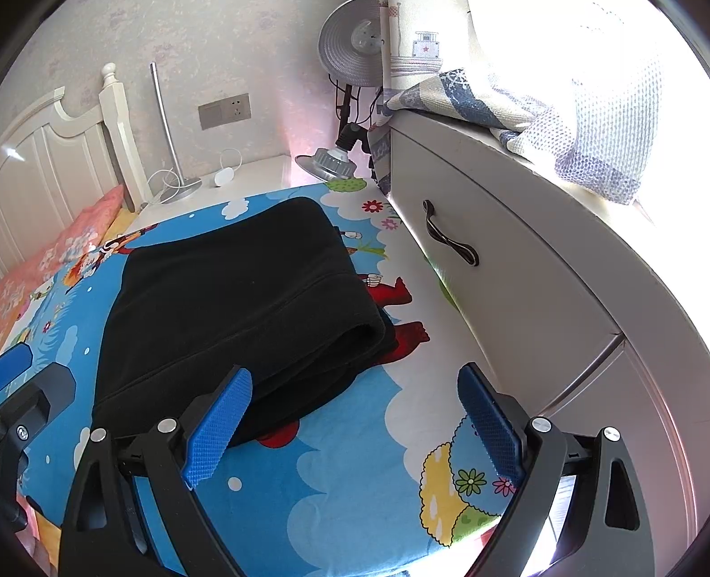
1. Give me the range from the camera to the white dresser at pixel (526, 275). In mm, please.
173mm or so.
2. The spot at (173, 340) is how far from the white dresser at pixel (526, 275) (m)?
approx 0.282m
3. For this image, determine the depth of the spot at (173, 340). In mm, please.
Depth: 192mm.
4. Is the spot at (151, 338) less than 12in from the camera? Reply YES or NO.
YES
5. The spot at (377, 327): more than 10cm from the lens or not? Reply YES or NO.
YES
